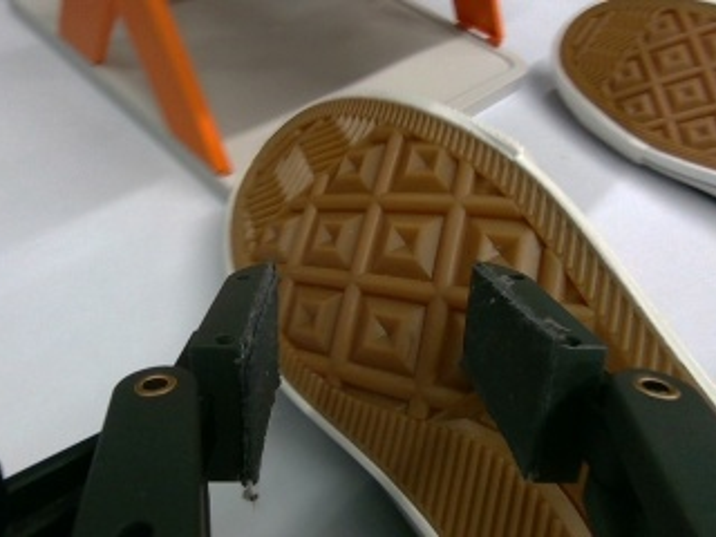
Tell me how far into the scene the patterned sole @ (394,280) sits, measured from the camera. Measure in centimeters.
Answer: approx. 13.3 centimeters
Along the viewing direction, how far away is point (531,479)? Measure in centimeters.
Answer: approx. 8.0 centimeters
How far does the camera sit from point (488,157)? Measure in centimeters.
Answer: approx. 14.3 centimeters
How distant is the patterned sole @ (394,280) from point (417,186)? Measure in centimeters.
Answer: approx. 3.5 centimeters
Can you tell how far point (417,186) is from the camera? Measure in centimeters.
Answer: approx. 15.2 centimeters
